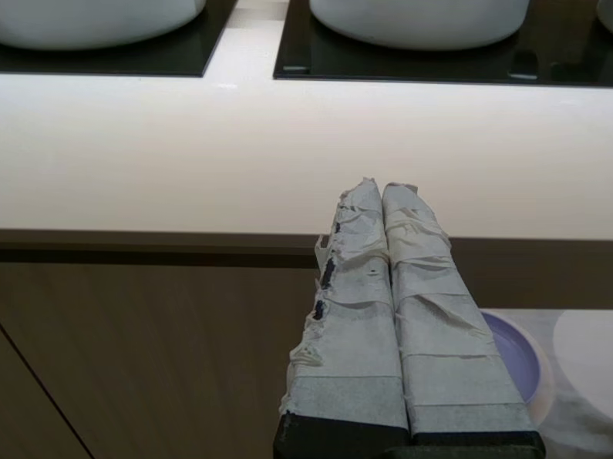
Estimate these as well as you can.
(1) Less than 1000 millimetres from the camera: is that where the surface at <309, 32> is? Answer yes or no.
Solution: Yes
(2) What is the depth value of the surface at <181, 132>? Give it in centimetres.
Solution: Its depth is about 50.7 centimetres.
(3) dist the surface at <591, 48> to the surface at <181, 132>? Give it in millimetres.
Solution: roughly 550 millimetres
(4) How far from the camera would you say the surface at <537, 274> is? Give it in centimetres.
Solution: I'd estimate 41.3 centimetres.
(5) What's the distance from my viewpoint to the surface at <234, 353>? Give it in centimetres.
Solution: I'd say 48.9 centimetres.
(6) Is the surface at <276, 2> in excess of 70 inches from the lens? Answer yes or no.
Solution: No
